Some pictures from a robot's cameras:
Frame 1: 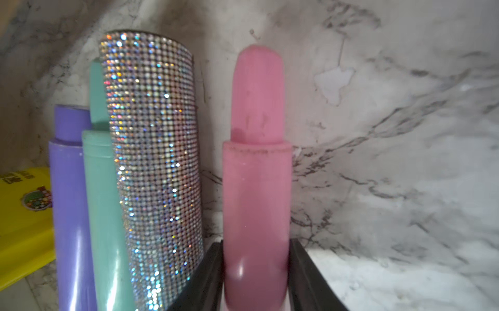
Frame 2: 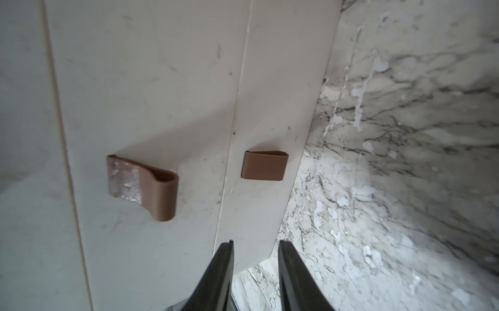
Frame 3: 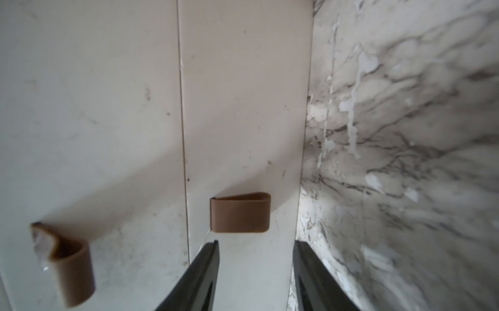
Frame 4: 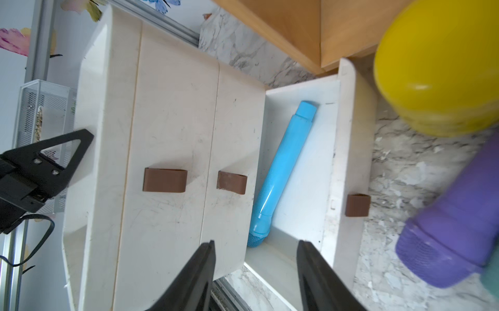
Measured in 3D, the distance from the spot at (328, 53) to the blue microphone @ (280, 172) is 16 cm.
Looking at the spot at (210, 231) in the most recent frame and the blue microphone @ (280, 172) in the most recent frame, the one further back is the blue microphone @ (280, 172) in the most recent frame.
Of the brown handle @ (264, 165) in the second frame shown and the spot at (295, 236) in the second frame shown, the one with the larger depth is the spot at (295, 236) in the second frame shown.
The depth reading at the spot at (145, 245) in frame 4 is 16 cm.
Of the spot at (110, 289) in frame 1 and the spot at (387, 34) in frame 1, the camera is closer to the spot at (387, 34) in frame 1.
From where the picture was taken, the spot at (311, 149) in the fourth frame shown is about 28 cm away.
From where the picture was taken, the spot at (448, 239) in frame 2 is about 9 cm away.
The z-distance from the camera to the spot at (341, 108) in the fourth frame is 17 cm.
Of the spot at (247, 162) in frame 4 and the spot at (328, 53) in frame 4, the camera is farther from the spot at (247, 162) in frame 4.
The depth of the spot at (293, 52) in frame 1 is 8 cm.
